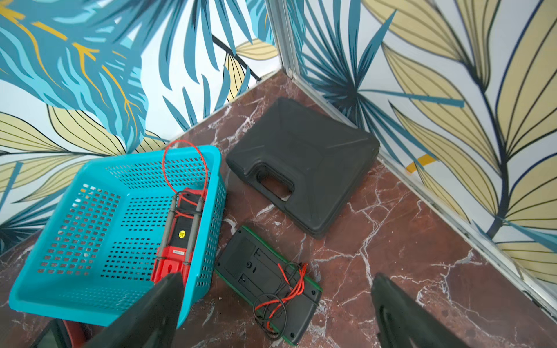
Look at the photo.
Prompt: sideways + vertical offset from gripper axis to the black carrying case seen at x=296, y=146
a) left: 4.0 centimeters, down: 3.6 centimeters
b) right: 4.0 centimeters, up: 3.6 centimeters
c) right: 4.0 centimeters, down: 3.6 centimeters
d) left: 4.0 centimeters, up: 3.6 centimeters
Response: c

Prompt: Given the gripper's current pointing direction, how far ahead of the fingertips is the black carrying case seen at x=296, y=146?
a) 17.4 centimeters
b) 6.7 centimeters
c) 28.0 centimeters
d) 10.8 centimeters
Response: c

